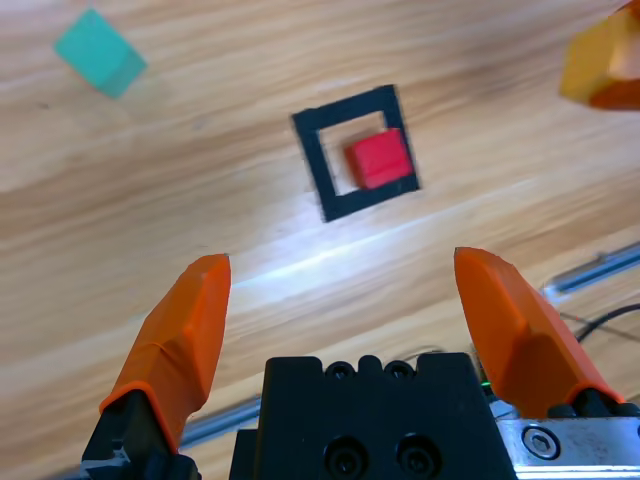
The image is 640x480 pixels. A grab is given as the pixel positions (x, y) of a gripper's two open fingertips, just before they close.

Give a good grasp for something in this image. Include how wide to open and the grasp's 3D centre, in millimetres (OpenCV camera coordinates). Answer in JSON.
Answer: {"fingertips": [[355, 123], [388, 196]], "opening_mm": 74, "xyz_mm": [49, -75, 360]}

